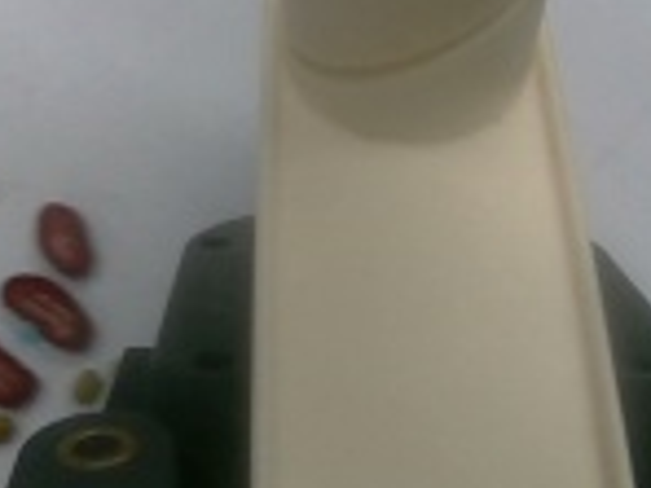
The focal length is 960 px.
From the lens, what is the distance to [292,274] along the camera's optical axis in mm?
86

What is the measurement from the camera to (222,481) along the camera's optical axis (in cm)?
7.8

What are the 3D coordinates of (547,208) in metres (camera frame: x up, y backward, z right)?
(0.003, -0.090, 0.021)

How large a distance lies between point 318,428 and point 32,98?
12.5cm

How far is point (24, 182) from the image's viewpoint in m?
0.17

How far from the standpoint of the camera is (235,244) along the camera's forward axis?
0.10 meters

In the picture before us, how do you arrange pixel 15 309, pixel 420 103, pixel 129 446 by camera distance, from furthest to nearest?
pixel 15 309, pixel 420 103, pixel 129 446

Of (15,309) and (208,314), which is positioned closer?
(208,314)

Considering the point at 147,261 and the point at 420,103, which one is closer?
the point at 420,103

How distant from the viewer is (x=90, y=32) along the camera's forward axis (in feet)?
0.64

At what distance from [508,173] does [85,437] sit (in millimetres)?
46

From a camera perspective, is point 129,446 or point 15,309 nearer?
point 129,446

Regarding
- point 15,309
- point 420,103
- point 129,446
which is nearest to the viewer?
point 129,446

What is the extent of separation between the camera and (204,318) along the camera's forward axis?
9.0 cm

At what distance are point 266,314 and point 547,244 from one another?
2.6 cm

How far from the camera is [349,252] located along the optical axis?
8.7 cm

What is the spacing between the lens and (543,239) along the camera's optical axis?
8.8 centimetres

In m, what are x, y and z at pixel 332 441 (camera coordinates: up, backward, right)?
(-0.016, -0.076, 0.000)

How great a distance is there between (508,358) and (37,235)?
106 millimetres

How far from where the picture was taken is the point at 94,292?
0.16 metres

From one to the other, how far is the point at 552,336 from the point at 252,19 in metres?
0.14

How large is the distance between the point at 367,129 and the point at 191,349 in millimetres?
28

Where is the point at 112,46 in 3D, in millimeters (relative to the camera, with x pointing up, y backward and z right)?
(40, -194, -43)
